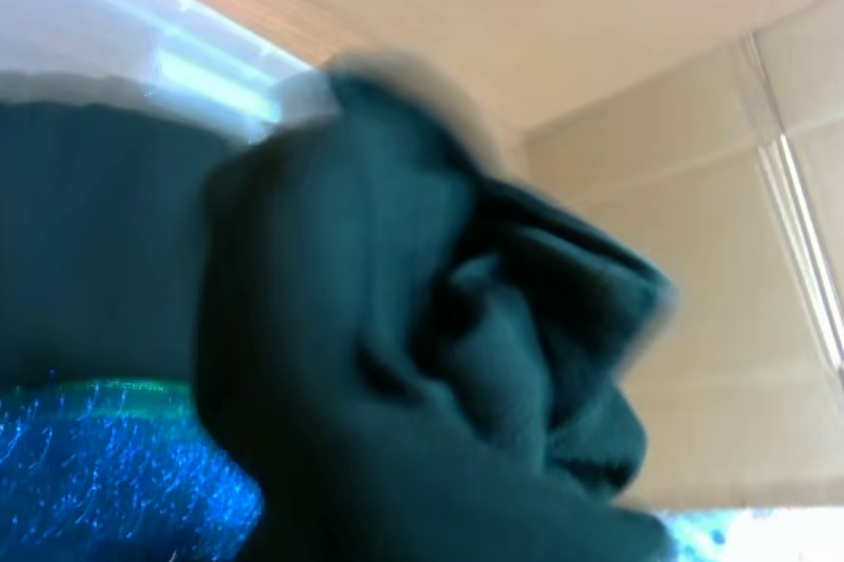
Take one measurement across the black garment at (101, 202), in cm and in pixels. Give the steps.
Actual size ≈ 13.0 cm
Edge pixels: (95, 378), (105, 106)
Apparent size = sqrt((105 - 95)^2 + (378 - 106)^2) = 272 px
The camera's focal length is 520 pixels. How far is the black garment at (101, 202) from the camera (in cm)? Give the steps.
Depth = focal length * actual size / apparent size = 520 * 13.0 / 272 = 24.9 cm
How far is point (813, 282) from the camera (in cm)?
79.7
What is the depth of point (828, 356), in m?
0.791
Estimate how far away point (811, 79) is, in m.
0.780
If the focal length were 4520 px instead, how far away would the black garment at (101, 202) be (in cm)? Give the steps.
Depth = focal length * actual size / apparent size = 4520 * 13.0 / 272 = 216.0 cm
